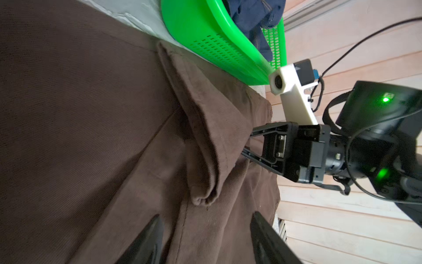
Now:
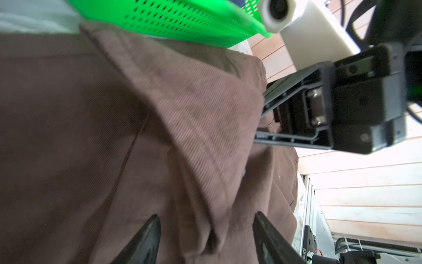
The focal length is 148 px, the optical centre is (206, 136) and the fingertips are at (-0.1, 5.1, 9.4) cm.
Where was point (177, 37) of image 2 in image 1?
[219, 66]
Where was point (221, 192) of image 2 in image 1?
[225, 170]
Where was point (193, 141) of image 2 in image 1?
[218, 139]
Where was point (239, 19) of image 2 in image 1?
[264, 68]
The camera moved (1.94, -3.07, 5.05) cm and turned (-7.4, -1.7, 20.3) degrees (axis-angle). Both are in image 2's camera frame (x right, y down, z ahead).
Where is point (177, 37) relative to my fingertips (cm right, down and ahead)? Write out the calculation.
Match in image 1: (219, 66)
Lens distortion: small, but non-square pixels can throw off triangulation
Estimated depth ≈ 21.7 cm
Right of the camera ≈ -4.3 cm
Down from the camera ≈ -13.5 cm
Offset = (right, down, depth) − fingertips = (-4.3, -13.5, 21.7) − (-0.1, 5.1, 9.4) = (-4.2, -18.6, 12.3) cm
Would closing now pinch that exact spot? no
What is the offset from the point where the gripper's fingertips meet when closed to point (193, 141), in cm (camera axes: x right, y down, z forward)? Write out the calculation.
Match in image 1: (218, 139)
Lens distortion: small
Corrected for the turn = (218, 139) rotated by (7.4, 1.7, -20.3) degrees = (219, 115)
Disparity in x = 219 − 193 = 26 px
Pixels from centre = 219 − 206 = 13 px
Depth = (focal length × move right − pixels from centre × move ahead) ÷ disparity = (148 × 1.94 − 13 × 5.05) ÷ 26 = (287.12 − 65.65) ÷ 26 = 221.47 ÷ 26 = 8.5 cm
Right of the camera = (x − centre x) × depth ÷ focal length = (193 − 206) × 8.5 ÷ 148 = -0.7 cm
Down from the camera = (y − centre y) × depth ÷ focal length = (141 − 136) × 8.5 ÷ 148 = 0.3 cm
Offset = (right, down, depth) − fingertips = (-0.7, 0.3, 8.5) − (-0.1, 5.1, 9.4) = (-0.6, -4.8, -0.9) cm
Would closing now pinch that exact spot? no
